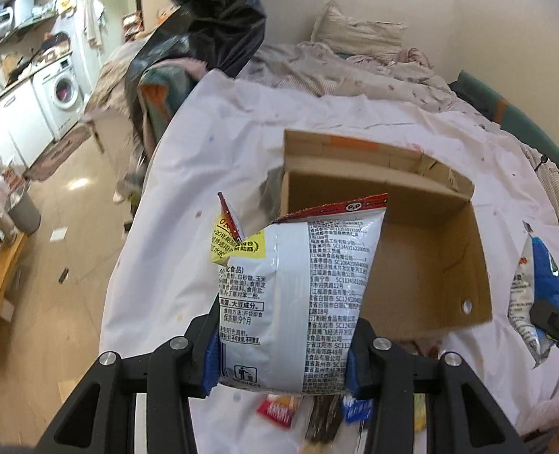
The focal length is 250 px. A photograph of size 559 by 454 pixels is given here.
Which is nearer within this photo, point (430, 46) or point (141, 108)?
point (141, 108)

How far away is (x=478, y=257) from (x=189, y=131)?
521mm

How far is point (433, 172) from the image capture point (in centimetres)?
38.9

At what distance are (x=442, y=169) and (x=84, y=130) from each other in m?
2.610

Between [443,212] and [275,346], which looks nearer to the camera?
[275,346]

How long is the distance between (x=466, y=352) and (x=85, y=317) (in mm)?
1142

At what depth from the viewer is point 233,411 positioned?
0.219 meters

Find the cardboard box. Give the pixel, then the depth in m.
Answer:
(431, 257), 0.347 m

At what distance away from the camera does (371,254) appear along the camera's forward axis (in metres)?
0.088

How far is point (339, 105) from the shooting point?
732mm

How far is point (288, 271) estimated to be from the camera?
3.31 inches

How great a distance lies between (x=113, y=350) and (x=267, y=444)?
8.94 inches

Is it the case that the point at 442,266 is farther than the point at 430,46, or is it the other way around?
the point at 430,46

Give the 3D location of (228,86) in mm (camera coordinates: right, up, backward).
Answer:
(-121, 338, -520)

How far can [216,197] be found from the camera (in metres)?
0.411

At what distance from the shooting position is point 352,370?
2.69 inches

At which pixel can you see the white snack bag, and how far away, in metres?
(294, 298), 0.081 metres

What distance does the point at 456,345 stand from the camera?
267 mm

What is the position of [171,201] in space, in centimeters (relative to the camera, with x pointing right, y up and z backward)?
(-17.0, 4.1, -36.4)
